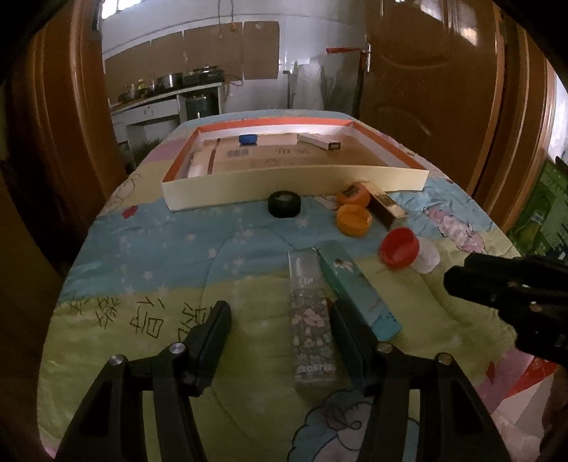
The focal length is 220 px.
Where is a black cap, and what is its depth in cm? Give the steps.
Location: (284, 203)
Endpoints: (267, 204), (301, 204)
Apparent size = 301 - 267 = 34 px
True size ~ 2.9 cm
Distance = focal length * true size / apparent size = 220 * 2.9 / 34 = 18.8 cm
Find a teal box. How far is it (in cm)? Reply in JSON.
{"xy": [359, 288], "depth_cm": 12.5}
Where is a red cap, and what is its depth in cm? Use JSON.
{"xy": [399, 247], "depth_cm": 14.1}
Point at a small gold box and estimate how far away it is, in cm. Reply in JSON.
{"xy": [387, 210], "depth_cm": 17.3}
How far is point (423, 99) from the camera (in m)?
0.52
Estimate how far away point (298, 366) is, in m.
0.09
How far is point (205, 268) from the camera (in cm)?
14.6
